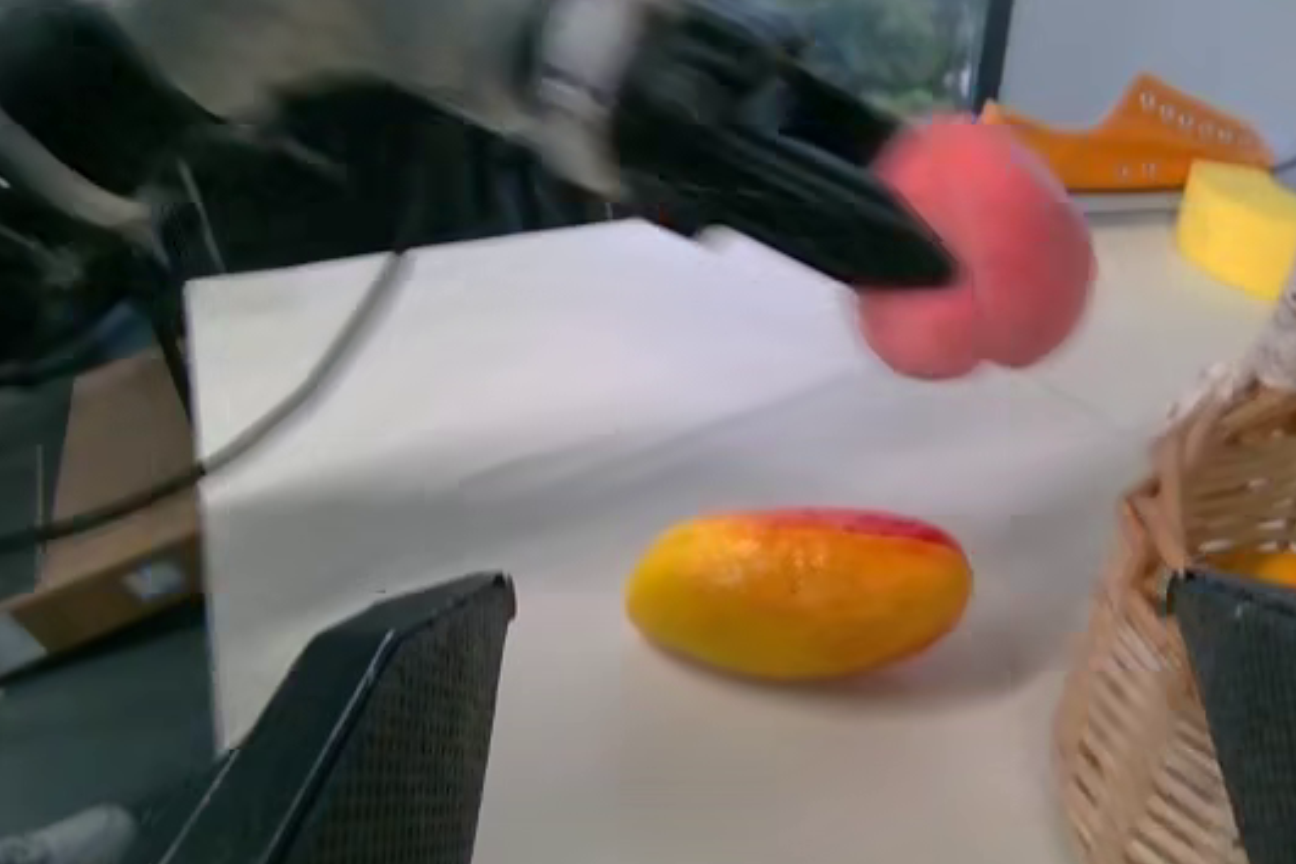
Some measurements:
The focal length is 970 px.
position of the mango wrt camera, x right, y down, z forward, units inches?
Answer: (0.2, 0.5, 11.1)
